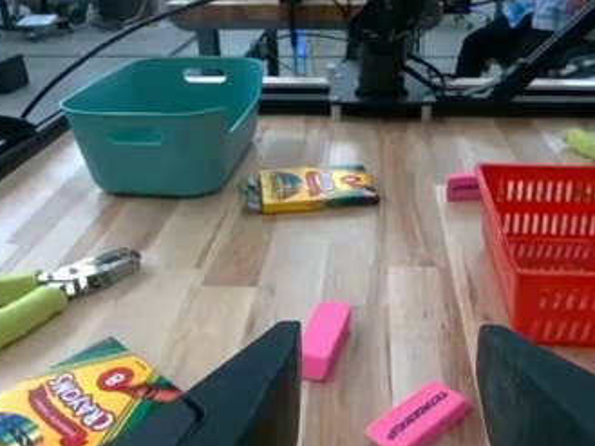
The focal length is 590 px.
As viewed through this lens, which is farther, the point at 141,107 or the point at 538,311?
the point at 141,107

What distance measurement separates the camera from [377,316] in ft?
1.261

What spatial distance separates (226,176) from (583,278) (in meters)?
0.369

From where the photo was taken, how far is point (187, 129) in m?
0.534

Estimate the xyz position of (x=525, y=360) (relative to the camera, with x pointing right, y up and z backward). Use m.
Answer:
(0.034, -0.020, -0.084)

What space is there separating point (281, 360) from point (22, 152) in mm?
682

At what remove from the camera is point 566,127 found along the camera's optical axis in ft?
2.394

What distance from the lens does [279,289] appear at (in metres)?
0.419

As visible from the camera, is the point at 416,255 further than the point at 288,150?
No

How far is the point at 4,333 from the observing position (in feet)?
1.217

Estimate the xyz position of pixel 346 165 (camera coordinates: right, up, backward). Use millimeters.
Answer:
(50, 58, -593)

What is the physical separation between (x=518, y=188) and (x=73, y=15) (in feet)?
14.378

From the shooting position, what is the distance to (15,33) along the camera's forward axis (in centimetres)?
420.7

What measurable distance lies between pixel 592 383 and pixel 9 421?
0.940 ft

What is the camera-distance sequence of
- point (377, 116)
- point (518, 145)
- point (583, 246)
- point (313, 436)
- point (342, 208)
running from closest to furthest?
1. point (313, 436)
2. point (583, 246)
3. point (342, 208)
4. point (518, 145)
5. point (377, 116)

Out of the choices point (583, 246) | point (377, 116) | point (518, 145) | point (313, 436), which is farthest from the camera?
point (377, 116)

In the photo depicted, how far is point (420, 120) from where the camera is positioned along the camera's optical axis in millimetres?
763

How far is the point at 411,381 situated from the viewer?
12.94 inches

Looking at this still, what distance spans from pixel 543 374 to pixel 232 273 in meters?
0.377

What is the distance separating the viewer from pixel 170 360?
1.174ft

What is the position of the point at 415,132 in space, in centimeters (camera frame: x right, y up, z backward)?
(14.5, 11.0, -71.7)

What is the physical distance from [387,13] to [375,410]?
1.672ft

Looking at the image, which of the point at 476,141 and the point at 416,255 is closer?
the point at 416,255
